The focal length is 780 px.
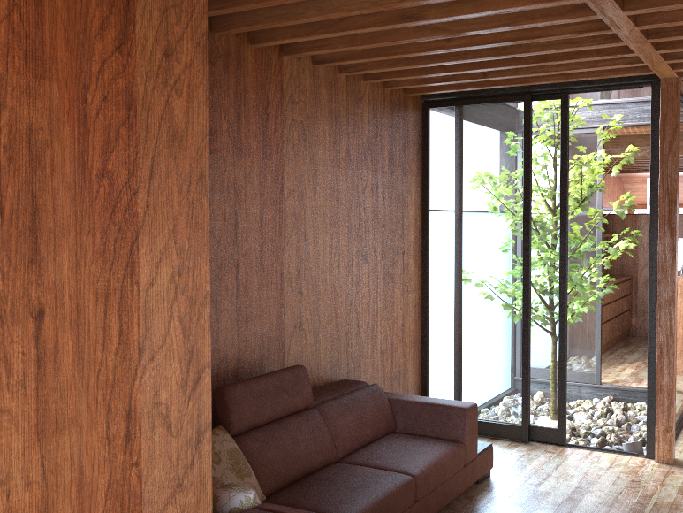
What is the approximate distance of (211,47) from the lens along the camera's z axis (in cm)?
349

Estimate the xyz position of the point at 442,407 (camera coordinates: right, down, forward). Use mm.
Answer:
(541, 809, 4198)

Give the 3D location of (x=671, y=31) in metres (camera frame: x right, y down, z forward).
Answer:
(1.51, -1.03, 3.55)

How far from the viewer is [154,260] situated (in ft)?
6.67

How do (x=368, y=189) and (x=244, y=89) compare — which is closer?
(x=244, y=89)

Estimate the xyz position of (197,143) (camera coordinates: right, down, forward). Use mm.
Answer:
(-397, -311, 2167)

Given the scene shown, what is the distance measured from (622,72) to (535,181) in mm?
910

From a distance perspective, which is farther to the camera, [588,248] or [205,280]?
[588,248]

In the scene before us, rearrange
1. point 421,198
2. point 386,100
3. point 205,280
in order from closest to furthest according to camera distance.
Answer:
1. point 205,280
2. point 386,100
3. point 421,198

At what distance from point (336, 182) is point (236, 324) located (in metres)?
1.15

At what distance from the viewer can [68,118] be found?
70.4 inches

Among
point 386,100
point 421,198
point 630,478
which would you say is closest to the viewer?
point 630,478

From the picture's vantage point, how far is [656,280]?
4.70 meters

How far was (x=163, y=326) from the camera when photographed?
2069mm

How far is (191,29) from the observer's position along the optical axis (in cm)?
214

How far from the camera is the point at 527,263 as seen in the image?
507cm

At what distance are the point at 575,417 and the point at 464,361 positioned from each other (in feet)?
5.15

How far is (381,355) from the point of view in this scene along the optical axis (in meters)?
4.96

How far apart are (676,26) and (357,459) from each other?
8.20 ft

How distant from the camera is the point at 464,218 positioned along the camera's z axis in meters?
5.30

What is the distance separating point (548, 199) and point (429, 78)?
3.64ft

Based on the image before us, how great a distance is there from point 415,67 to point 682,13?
4.70 feet

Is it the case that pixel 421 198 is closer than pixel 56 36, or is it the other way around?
pixel 56 36
